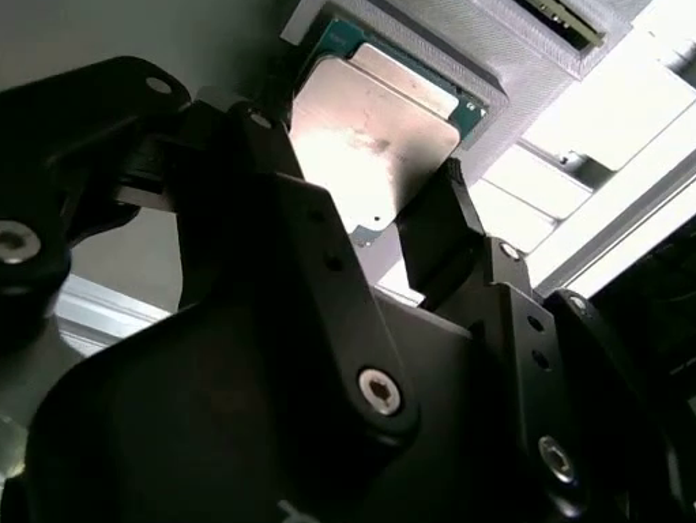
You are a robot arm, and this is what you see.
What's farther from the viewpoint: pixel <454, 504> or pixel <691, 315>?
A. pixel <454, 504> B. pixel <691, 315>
B
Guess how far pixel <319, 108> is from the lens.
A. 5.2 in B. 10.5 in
A
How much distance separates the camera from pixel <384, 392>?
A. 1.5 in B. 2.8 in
B
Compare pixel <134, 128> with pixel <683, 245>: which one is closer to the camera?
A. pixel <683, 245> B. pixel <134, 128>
B
